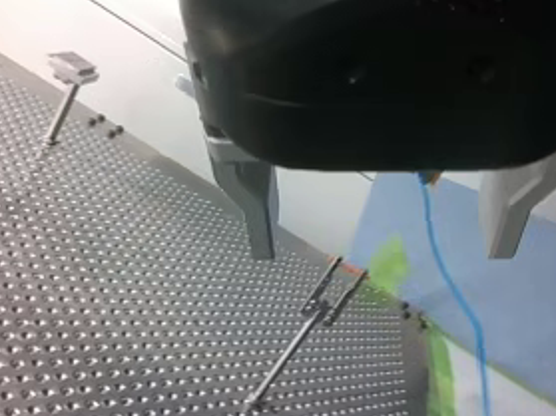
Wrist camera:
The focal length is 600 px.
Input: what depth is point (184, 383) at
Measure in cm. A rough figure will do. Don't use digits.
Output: Fifty-three centimetres.
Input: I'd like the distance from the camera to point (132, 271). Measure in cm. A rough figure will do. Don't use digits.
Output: Sixty-three centimetres.
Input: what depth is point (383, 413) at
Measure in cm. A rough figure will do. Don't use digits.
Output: Sixty-five centimetres.
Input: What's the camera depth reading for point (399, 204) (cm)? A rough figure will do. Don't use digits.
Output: One hundred twenty-seven centimetres.
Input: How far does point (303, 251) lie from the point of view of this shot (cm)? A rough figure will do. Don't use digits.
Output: Eighty-nine centimetres.
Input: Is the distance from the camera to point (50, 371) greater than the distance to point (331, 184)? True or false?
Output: False.
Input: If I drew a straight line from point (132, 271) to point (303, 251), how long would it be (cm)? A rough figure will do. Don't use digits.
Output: Thirty-two centimetres.
